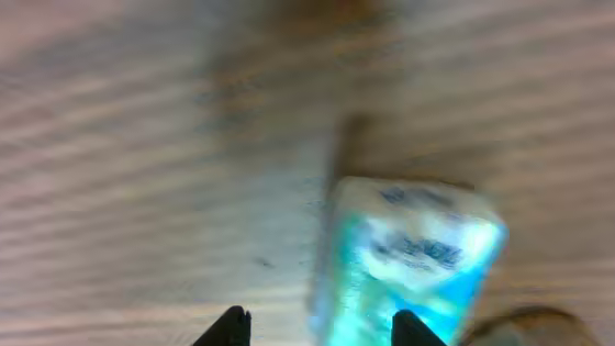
**Question:** what's the side-to-side gap from the fingers to the teal packet at (417,232)
**Answer:** right 2.6 cm

**Question:** How much more forward travel do the fingers need to be level with the teal packet at (417,232)?
**Answer:** 2.1 cm

**Question:** What's the image-vertical offset of the teal packet at (417,232) from the gripper's line in the wrist camera?
**Answer:** up 1.6 cm

